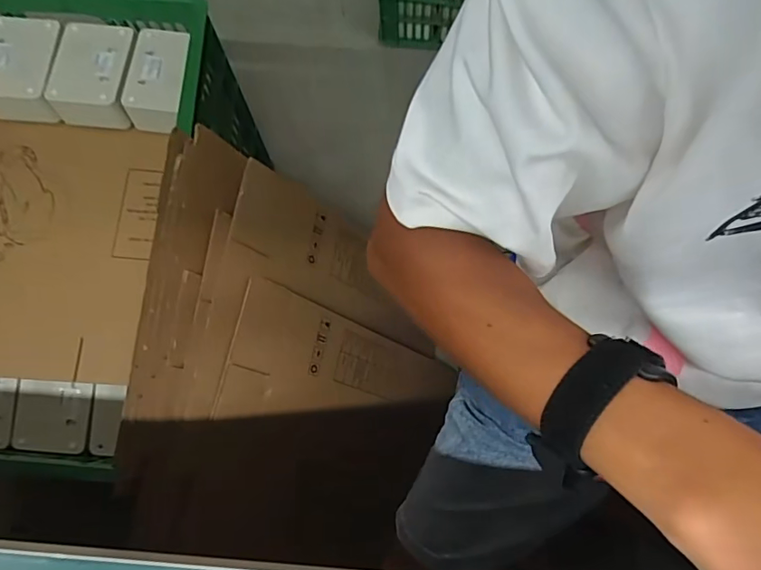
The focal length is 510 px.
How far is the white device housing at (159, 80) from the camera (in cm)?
75.5
